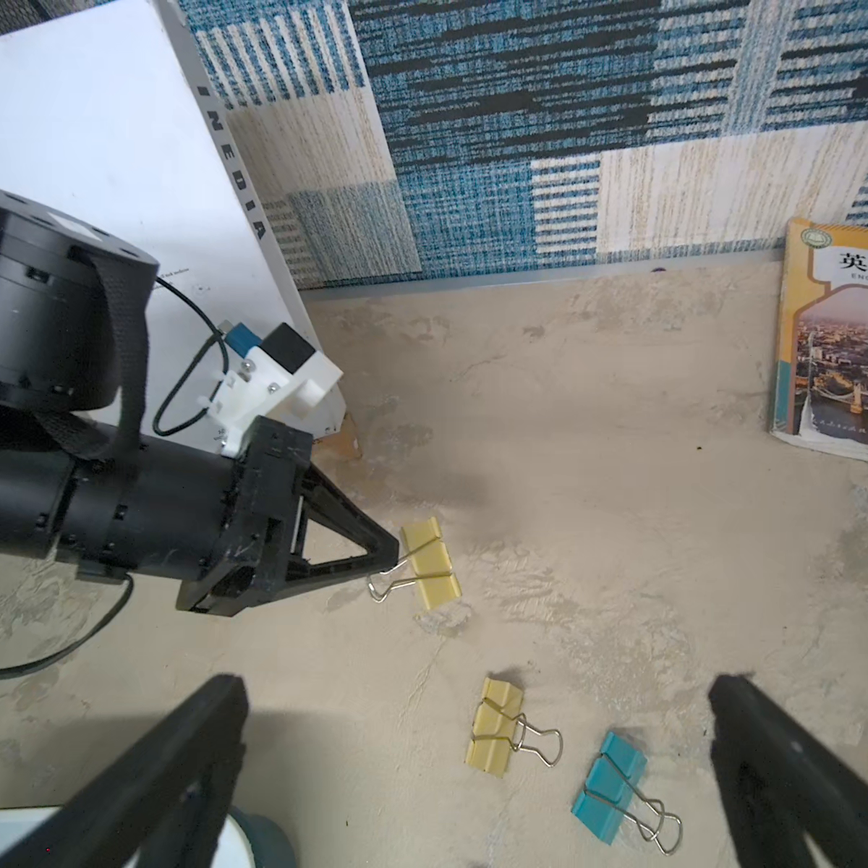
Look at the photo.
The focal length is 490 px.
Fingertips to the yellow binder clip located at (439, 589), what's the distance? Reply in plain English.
The fingertips are 24.0 cm from the yellow binder clip located at (439, 589).
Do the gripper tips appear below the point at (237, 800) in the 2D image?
No.
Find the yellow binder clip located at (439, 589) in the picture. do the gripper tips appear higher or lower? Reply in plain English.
In the picture, the gripper tips appear lower than the yellow binder clip located at (439, 589).
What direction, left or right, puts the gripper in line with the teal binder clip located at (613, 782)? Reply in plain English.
Right!
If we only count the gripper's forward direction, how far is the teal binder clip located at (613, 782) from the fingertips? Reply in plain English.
About 11.9 cm, forward only.
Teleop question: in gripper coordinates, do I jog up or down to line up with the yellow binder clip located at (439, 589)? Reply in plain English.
In the gripper's frame, pointing straight at the yellow binder clip located at (439, 589) requires the gripper to move down.
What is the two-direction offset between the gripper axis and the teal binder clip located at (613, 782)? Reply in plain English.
The sideways and vertical offset from the gripper's axis to the teal binder clip located at (613, 782) is 8.3 cm to the right and 23.2 cm down.
